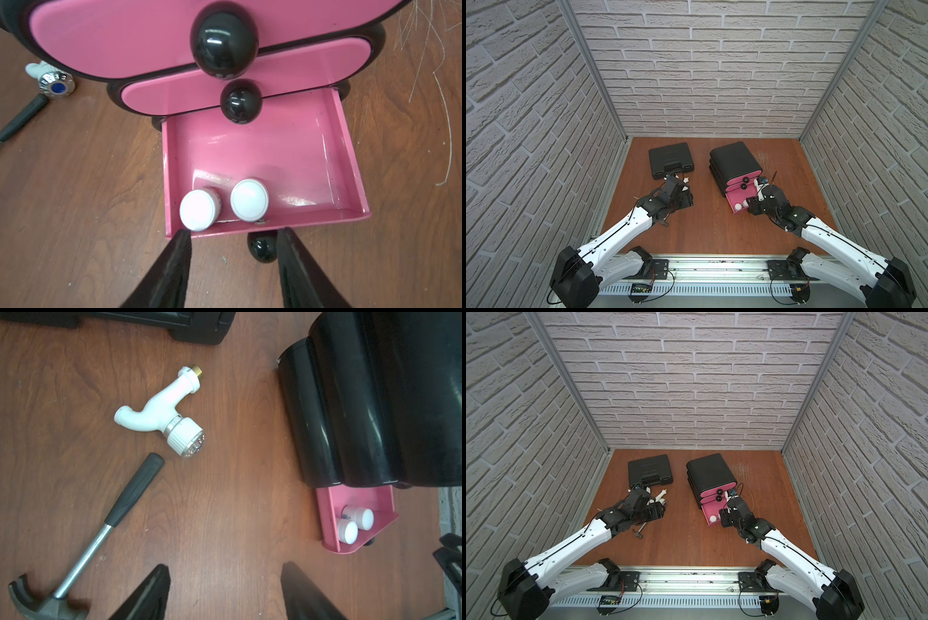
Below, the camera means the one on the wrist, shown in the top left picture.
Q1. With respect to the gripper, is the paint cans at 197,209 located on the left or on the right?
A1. left

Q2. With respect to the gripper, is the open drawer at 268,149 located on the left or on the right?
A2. right

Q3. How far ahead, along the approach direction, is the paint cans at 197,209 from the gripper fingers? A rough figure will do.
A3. 6 cm

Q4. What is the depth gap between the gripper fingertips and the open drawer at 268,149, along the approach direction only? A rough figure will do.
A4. 11 cm

